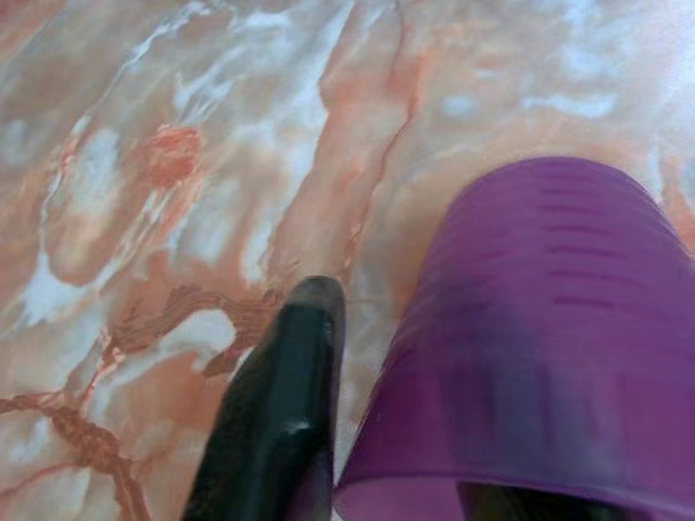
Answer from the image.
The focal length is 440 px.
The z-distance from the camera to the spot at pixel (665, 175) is 0.14 meters.
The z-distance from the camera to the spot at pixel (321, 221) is 0.18 meters.
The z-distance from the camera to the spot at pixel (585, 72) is 0.16 meters.
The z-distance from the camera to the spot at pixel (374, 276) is 0.16 meters.
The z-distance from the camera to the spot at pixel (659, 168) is 0.14 meters.
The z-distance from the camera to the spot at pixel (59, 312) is 0.21 meters.
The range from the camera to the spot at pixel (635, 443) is 0.06 meters.
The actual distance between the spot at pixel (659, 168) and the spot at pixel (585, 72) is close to 0.05 meters.
